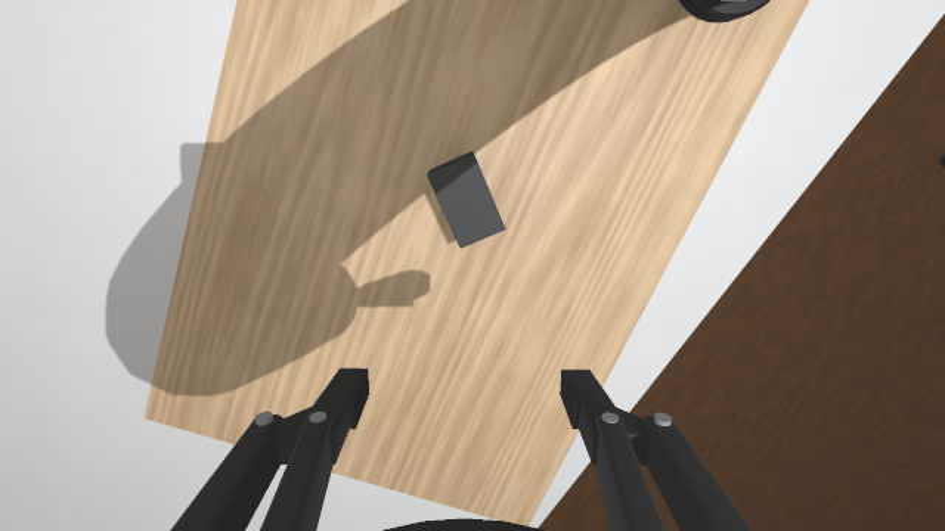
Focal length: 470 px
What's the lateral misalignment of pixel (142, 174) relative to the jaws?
Roughly 28.3 cm to the left.
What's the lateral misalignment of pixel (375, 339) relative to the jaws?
Roughly 9.0 cm to the left.
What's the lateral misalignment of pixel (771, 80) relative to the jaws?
Roughly 26.3 cm to the right.
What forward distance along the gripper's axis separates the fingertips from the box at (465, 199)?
About 23.0 cm.
